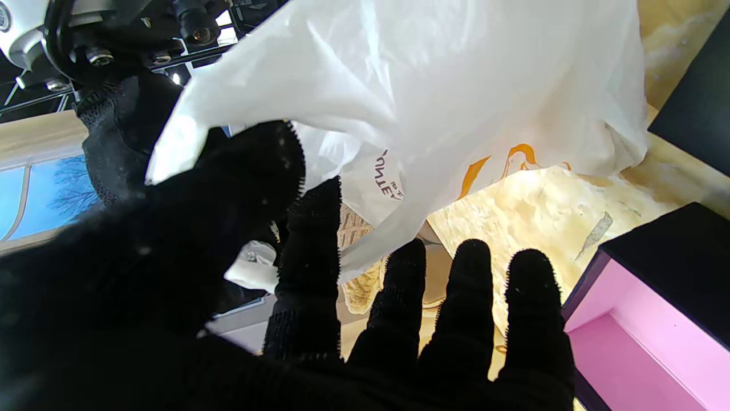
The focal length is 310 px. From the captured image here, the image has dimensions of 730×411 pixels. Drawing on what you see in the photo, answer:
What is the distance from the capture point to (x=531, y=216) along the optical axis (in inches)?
12.60

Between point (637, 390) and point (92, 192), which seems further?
point (92, 192)

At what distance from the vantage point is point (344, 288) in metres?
0.52

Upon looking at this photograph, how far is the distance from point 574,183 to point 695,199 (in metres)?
0.08

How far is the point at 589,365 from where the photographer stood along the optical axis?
23.5 centimetres

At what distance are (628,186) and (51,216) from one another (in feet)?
2.97

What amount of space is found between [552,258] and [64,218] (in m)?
0.84

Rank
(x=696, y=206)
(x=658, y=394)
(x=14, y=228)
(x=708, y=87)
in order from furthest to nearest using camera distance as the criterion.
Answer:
1. (x=14, y=228)
2. (x=658, y=394)
3. (x=696, y=206)
4. (x=708, y=87)

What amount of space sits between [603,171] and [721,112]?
0.08 m

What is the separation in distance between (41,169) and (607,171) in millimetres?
1057

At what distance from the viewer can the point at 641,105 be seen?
185 mm

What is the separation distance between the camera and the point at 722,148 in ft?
0.47

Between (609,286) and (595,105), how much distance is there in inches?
4.79

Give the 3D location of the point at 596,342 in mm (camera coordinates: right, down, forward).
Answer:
(188, 105, 247)

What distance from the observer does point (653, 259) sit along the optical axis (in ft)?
0.50

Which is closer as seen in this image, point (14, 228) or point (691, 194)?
point (691, 194)

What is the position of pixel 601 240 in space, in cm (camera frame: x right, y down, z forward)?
(19.3, 2.4, 24.9)

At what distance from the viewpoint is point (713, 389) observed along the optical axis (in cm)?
20.0

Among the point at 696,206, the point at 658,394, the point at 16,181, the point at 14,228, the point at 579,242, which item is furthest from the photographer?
the point at 16,181

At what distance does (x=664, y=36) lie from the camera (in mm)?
170

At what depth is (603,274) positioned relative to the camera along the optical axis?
19.0 cm

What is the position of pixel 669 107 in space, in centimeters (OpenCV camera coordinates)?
(15.8, -5.3, 15.7)

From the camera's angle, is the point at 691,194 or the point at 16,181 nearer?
the point at 691,194
